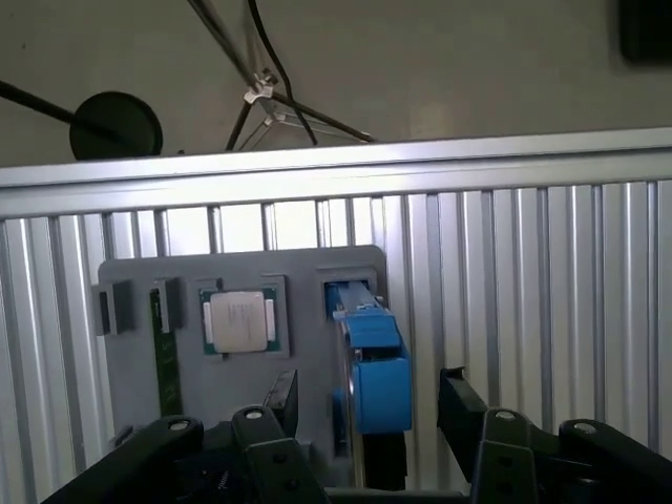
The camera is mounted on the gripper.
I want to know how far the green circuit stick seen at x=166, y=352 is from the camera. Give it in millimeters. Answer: Roughly 289 millimetres.
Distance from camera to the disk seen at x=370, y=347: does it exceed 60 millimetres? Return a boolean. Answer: true
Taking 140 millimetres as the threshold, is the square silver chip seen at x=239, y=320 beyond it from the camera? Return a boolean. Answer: true
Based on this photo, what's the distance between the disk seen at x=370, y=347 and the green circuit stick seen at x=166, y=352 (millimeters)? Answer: 189 millimetres
